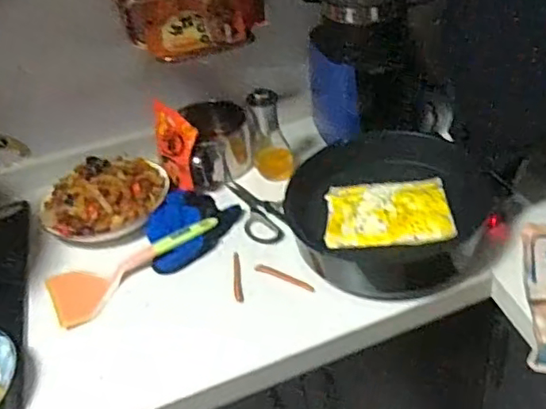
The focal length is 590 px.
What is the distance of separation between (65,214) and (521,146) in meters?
0.72

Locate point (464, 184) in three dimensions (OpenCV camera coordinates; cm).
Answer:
(31.4, -3.3, 92.2)

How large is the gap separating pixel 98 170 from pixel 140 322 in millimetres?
283

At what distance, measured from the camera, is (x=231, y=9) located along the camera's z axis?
96.7 centimetres

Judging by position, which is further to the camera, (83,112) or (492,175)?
(83,112)

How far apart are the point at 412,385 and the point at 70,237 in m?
0.89

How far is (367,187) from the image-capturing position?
3.053ft

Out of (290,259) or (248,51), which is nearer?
(290,259)

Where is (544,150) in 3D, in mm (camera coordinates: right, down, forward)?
(422, -85, 857)

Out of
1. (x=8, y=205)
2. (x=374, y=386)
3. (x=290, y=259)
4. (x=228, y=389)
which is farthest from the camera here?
(x=374, y=386)

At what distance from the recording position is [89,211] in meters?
0.97

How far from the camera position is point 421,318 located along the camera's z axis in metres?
0.83

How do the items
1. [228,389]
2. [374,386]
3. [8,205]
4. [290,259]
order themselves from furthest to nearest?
[374,386], [8,205], [290,259], [228,389]

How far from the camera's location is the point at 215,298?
883 mm

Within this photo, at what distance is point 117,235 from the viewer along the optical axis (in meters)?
0.97

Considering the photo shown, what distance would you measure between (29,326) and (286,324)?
0.35 meters

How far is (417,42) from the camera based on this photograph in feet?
3.05

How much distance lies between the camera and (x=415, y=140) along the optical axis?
960 mm

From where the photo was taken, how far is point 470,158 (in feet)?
3.01

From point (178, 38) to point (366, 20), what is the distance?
298mm

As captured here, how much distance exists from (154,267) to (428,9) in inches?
23.33

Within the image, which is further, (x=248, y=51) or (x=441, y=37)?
(x=248, y=51)

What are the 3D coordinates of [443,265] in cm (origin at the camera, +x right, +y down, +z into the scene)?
(24.8, 8.8, 82.6)
